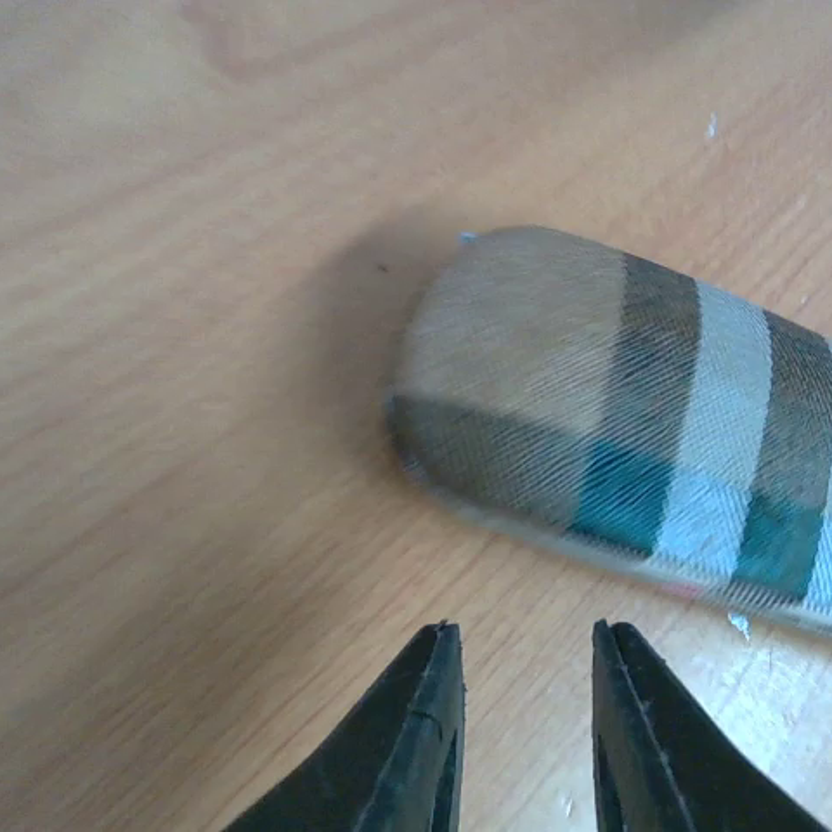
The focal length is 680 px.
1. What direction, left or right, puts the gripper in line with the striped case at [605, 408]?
Right.
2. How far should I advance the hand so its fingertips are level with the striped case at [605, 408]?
Around 0.039 m.
